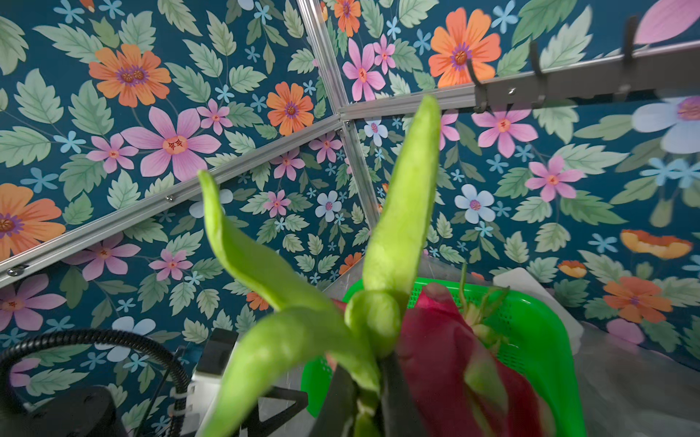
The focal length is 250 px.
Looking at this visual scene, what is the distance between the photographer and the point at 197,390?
22.0 centimetres

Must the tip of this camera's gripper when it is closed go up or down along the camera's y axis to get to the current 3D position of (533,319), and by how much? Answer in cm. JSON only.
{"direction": "down", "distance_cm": 10.8}

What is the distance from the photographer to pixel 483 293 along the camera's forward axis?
42.6 centimetres

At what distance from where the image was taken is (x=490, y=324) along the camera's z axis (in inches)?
17.51

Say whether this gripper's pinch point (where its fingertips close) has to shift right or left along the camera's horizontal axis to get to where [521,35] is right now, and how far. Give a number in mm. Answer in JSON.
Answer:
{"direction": "right", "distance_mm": 209}

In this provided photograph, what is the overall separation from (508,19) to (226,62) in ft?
1.638

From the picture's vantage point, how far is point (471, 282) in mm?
590

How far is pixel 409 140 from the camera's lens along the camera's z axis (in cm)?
8.7

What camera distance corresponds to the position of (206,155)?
0.509 metres

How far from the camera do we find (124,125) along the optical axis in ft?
1.395

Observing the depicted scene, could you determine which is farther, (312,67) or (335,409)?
(312,67)

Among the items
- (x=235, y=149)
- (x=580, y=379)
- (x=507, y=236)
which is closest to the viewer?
(x=580, y=379)

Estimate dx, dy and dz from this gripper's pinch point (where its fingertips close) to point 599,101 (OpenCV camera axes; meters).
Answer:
(0.294, -0.179, 0.208)

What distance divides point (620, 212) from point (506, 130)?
0.187 m

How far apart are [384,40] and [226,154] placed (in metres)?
0.392

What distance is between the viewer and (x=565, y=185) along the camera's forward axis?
37.6cm

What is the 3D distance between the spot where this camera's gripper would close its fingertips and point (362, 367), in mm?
27

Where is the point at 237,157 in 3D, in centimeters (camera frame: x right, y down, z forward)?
(-26.8, -11.2, 53.0)

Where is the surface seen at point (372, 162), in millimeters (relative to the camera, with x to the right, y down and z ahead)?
(32, -132, 691)

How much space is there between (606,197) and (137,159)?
2.510 feet

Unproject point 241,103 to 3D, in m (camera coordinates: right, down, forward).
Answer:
(-0.260, -0.221, 0.527)

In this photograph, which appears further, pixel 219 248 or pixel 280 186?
pixel 280 186

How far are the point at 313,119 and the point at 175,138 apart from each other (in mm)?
303

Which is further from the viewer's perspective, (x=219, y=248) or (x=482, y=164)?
(x=482, y=164)

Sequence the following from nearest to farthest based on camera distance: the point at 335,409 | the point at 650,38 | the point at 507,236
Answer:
1. the point at 335,409
2. the point at 650,38
3. the point at 507,236

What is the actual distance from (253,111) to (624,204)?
0.668 meters

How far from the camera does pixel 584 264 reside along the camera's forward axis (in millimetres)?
411
